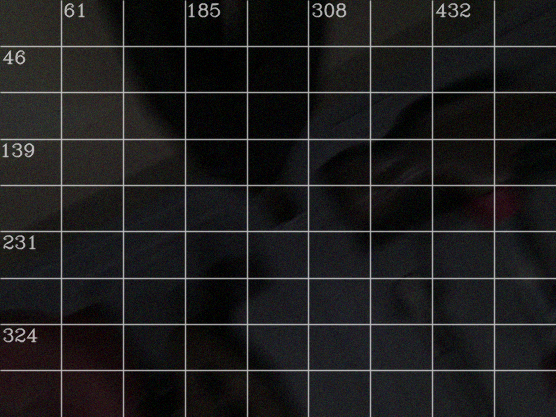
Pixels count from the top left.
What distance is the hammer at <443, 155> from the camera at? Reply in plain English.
About 8.8 cm from the camera.
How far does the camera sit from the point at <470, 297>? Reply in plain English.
9.2 cm.
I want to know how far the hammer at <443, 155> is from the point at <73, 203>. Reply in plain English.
I get 10.2 cm.
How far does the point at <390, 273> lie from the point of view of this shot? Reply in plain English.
I'd say 9.4 cm.
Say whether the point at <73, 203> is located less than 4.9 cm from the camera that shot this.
no
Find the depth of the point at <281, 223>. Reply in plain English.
The point at <281, 223> sits about 10.0 cm away.
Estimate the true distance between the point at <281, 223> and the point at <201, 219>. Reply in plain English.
Best guess: 2.3 cm.
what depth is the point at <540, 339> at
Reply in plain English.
Looks like 9.2 cm.
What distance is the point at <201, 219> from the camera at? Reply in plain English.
Close to 9.0 cm.
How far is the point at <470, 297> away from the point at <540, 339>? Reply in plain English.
approx 2.2 cm
